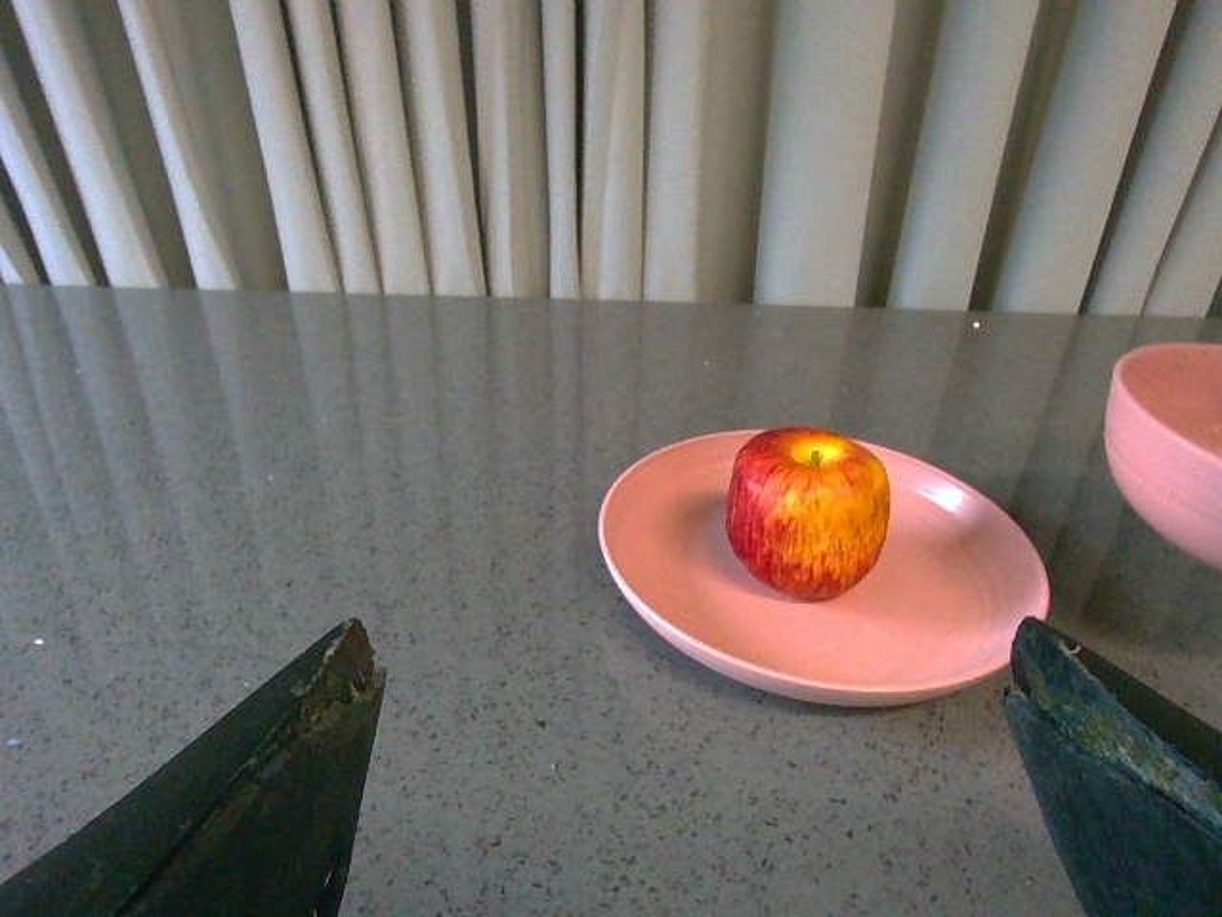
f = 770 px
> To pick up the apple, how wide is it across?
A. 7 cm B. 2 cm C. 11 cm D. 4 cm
A
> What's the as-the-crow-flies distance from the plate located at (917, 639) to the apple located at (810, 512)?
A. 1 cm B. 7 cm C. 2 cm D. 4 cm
B
